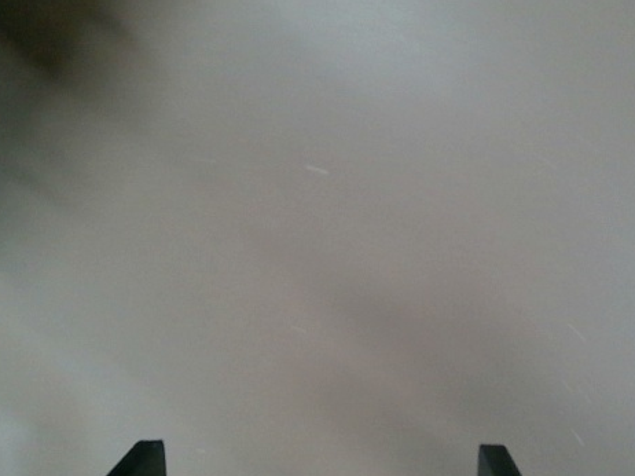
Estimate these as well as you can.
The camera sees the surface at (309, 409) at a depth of 506 millimetres.
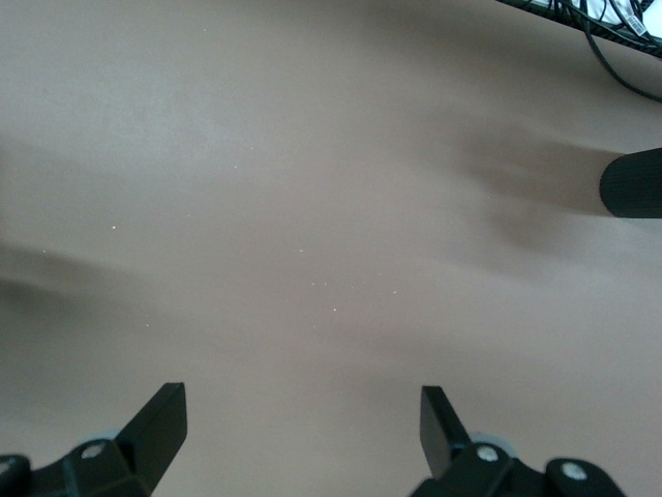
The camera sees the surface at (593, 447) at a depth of 635 millimetres.
